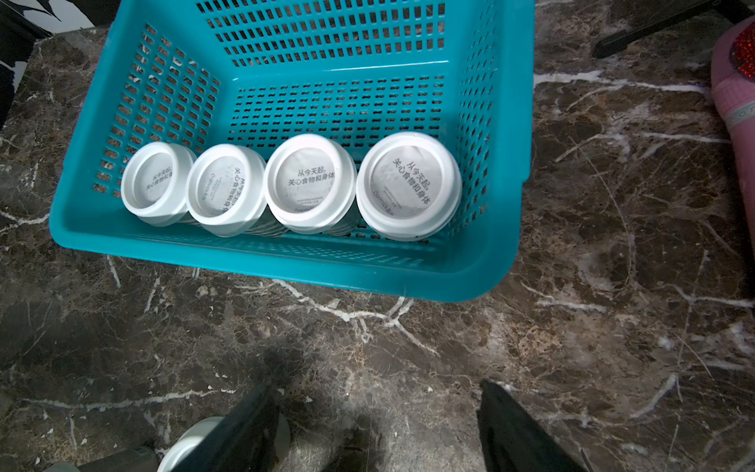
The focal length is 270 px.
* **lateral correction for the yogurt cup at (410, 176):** right
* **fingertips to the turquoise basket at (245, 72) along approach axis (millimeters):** 319
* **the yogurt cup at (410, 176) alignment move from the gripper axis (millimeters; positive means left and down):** [-25, -43]
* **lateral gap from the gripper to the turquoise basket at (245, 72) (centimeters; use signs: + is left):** 16
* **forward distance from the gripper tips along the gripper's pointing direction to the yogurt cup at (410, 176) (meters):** 0.13
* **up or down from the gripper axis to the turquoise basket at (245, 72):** up
